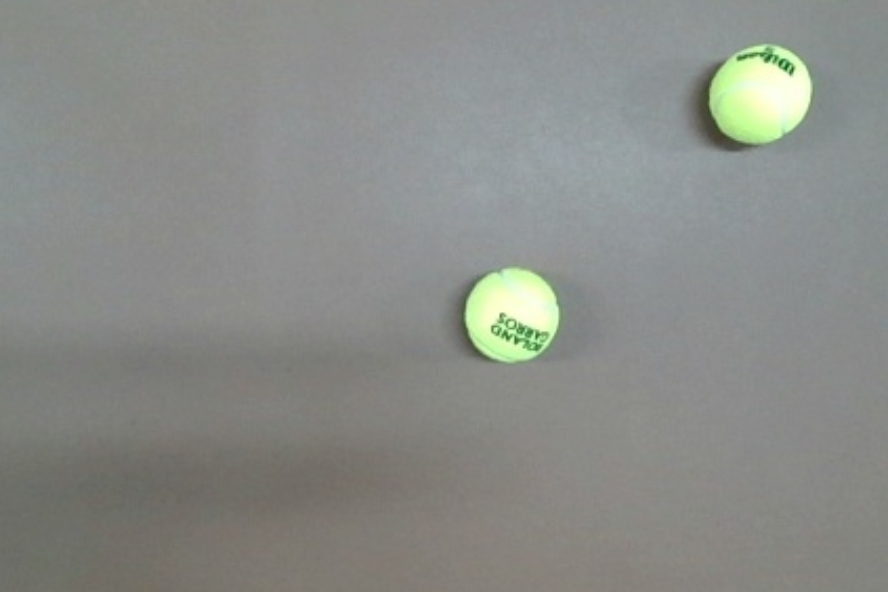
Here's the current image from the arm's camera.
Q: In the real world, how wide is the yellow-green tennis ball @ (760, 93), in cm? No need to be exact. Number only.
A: 7
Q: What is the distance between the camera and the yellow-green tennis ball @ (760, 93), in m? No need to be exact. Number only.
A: 0.57
